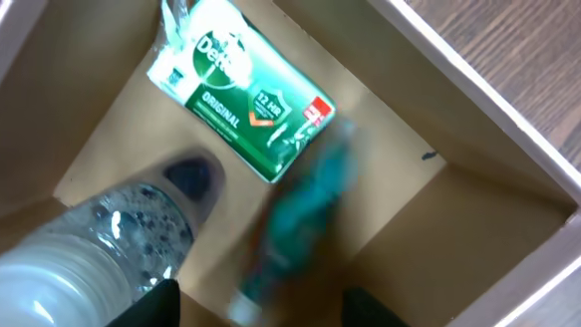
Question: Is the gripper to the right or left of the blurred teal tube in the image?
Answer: Left

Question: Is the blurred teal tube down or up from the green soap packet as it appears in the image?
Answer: Down

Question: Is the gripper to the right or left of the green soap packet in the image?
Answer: Right

